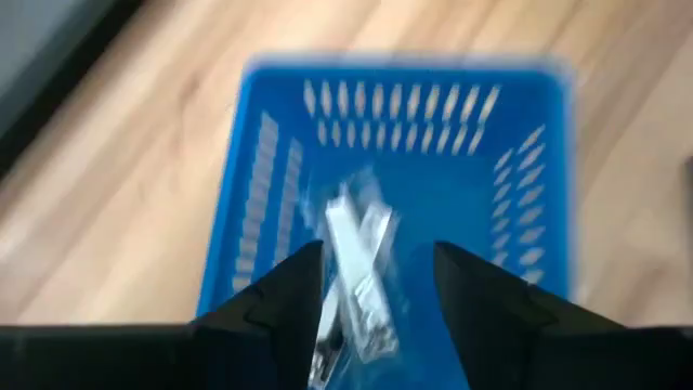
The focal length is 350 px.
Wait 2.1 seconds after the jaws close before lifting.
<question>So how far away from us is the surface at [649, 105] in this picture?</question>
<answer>16.1 centimeters</answer>
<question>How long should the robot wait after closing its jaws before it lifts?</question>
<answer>2.1 seconds</answer>
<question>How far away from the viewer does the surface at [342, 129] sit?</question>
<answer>15.9 centimeters</answer>
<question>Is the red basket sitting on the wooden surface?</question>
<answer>The basket is blue, not red.</answer>
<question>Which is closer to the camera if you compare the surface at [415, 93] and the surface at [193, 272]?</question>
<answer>the surface at [415, 93]</answer>
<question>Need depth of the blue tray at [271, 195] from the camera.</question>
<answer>14.4 centimeters</answer>
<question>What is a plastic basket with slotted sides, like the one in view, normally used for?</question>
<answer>It is normally used for storing or carrying small items.</answer>
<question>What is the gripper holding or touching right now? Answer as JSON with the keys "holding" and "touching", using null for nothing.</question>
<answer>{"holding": null, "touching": null}</answer>
